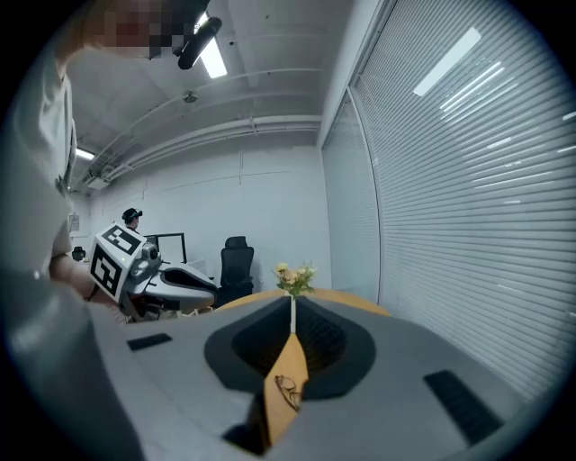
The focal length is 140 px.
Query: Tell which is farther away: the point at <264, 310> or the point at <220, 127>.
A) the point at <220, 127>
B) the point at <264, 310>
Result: A)
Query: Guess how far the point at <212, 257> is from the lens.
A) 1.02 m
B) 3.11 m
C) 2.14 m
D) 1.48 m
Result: C)
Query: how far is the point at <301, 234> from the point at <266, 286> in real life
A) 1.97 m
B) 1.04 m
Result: B)
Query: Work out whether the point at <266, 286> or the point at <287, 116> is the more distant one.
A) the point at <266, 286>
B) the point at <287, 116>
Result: A)
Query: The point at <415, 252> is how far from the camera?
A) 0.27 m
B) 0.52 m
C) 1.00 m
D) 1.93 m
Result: B)
